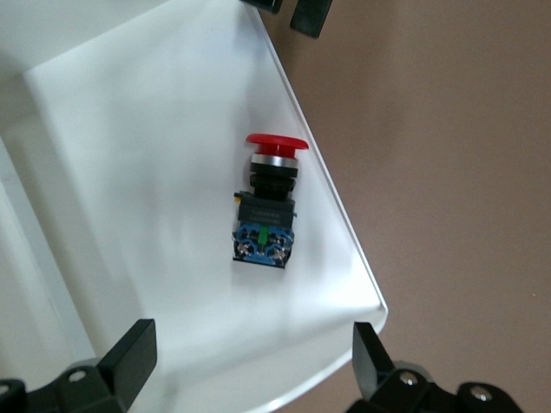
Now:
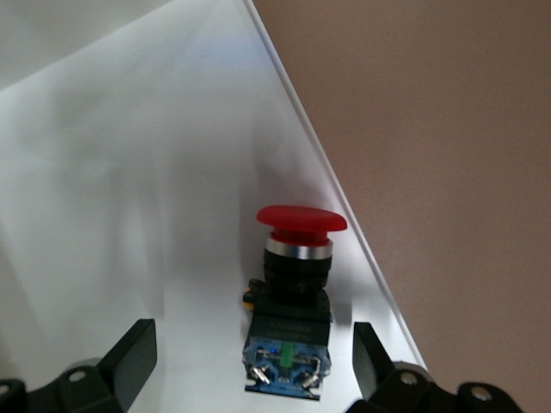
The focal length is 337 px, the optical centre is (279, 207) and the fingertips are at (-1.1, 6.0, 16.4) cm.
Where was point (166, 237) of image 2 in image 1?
[178, 165]
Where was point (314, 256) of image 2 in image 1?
[284, 164]
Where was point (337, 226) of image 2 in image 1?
[302, 146]
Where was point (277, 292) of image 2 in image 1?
[257, 191]
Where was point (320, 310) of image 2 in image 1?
[288, 204]
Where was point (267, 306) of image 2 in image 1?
[250, 199]
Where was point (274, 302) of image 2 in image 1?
[255, 197]
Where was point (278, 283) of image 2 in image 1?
[258, 183]
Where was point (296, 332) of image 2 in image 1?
[270, 217]
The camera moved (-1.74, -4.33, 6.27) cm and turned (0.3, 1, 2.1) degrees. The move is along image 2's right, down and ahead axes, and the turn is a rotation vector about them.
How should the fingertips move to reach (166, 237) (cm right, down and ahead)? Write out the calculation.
Same point in image 1: (178, 165)
Lens distortion: small
With the camera's turn undone = (178, 165) rotated by (-0.3, -1, -2.1) degrees = (170, 170)
Disparity in y = 170 - 237 = -67 px
Pixels from centre = 170 - 207 = -37 px
Depth = (focal length * move down - pixels from centre * move ahead) / disparity = (337 * (-4.33) - (-37) * 6.27) / (-67) = (-1459.21 - (-231.99)) / (-67) = -1227.22 / (-67) = 18.3 cm
Right of the camera = (x - centre x) * depth / focal length = (166 - 279) * 18.3 / 337 = -6.1 cm
Down from the camera = (y - centre y) * depth / focal length = (237 - 207) * 18.3 / 337 = 1.6 cm
From the fingertips = (right, down, depth) - fingertips = (-6.1, 1.6, 18.3) - (-1.1, 6.0, 16.4) = (-5.0, -4.4, 1.9) cm
Between the fingers? no
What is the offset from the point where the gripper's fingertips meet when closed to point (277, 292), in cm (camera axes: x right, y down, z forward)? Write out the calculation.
Same point in image 1: (257, 191)
Lens distortion: small
With the camera's turn undone = (257, 191) rotated by (-0.3, -1, -2.1) degrees = (251, 194)
Disparity in y = 194 - 292 = -98 px
Pixels from centre = 194 - 207 = -13 px
Depth = (focal length * move down - pixels from centre * move ahead) / disparity = (337 * (-4.33) - (-13) * 6.27) / (-98) = (-1459.21 - (-81.51)) / (-98) = -1377.7 / (-98) = 14.1 cm
Right of the camera = (x - centre x) * depth / focal length = (277 - 279) * 14.1 / 337 = -0.1 cm
Down from the camera = (y - centre y) * depth / focal length = (292 - 207) * 14.1 / 337 = 3.6 cm
From the fingertips = (right, down, depth) - fingertips = (-0.1, 3.6, 14.1) - (-1.1, 6.0, 16.4) = (1.0, -2.4, -2.3) cm
Between the fingers? no
